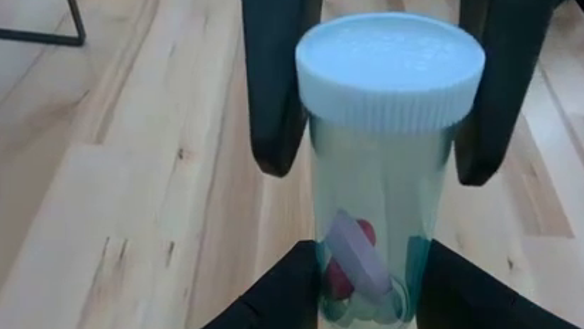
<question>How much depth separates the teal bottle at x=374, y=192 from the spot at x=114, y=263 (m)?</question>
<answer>0.20 meters</answer>
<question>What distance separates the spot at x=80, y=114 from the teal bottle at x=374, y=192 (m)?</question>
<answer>0.32 meters</answer>
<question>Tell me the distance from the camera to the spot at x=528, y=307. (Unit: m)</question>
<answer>0.07 meters</answer>
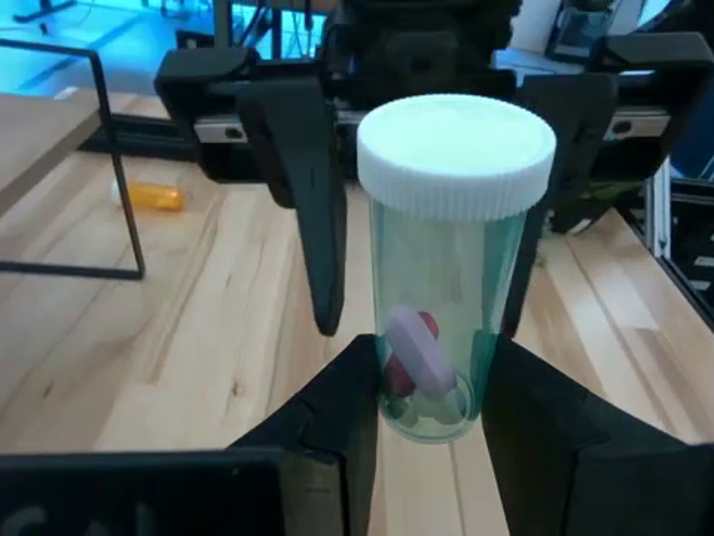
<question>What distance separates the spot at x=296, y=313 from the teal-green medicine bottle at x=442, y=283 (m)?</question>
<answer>0.34 meters</answer>
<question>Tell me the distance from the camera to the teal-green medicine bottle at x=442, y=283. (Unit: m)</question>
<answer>0.07 meters</answer>
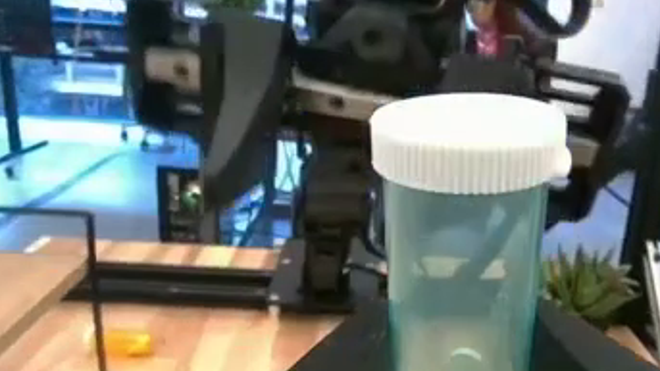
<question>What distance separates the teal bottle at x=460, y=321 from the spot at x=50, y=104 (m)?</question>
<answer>4.39 meters</answer>
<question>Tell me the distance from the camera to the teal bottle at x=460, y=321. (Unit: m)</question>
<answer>0.09 meters</answer>
